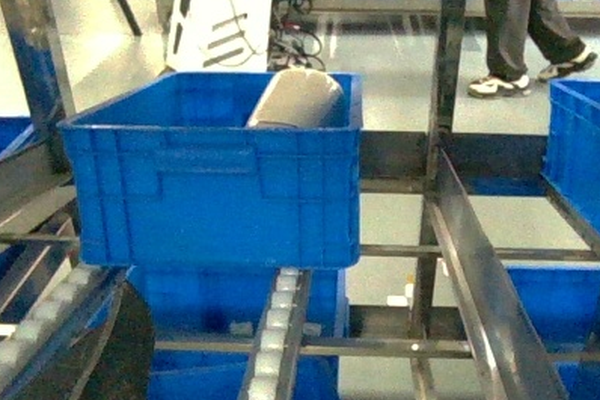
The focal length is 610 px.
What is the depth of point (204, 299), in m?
1.207
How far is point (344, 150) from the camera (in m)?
0.633
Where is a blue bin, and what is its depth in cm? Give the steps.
Position in the image: (181, 189)
Opposite edges: (74, 170), (358, 170)
Apparent size = 358 − 74 = 284 px
Actual size ≈ 30.2 cm
Distance = focal length × actual size / apparent size = 610 × 30.2 / 284 = 64.9 cm
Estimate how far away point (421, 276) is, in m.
1.151
